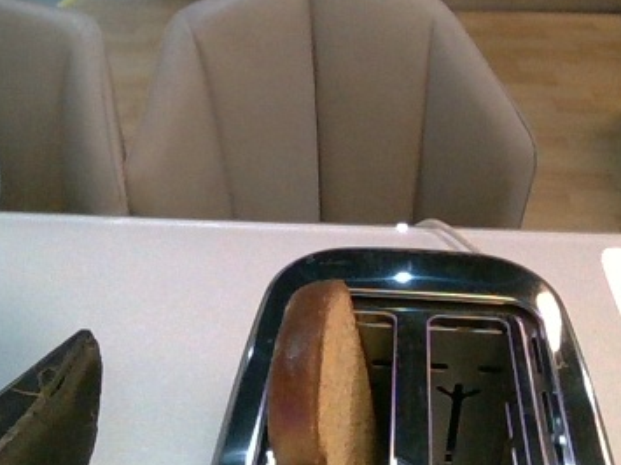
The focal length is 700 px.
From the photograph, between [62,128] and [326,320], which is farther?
[62,128]

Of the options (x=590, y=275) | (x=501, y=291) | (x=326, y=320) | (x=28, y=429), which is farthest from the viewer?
(x=590, y=275)

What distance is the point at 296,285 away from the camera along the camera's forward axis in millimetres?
355

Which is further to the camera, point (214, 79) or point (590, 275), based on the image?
point (214, 79)

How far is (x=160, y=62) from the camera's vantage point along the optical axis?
0.834m

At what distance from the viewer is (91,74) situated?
0.812 metres

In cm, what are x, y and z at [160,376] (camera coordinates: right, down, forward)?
(-12.0, 11.5, 56.5)

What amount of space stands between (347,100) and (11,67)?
0.418 metres

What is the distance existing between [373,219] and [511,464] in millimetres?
645

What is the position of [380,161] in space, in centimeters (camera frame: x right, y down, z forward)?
(9.3, -9.4, 91.5)

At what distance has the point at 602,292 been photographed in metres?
0.635

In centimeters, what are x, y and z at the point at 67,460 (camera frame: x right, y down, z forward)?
(-3.1, 2.9, 9.0)

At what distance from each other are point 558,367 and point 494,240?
0.422 meters

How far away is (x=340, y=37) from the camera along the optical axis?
0.873 m

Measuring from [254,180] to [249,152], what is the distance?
38mm

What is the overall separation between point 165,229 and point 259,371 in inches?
18.09

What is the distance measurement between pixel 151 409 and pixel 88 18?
1.664ft

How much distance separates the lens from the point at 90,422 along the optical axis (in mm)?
98

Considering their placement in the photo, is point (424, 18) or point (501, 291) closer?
point (501, 291)

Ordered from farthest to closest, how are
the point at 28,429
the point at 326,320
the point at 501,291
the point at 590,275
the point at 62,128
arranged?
the point at 62,128, the point at 590,275, the point at 501,291, the point at 326,320, the point at 28,429

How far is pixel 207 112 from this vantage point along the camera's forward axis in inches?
33.73

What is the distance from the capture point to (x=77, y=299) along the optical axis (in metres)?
0.645

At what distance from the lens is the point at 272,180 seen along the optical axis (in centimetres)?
91.6
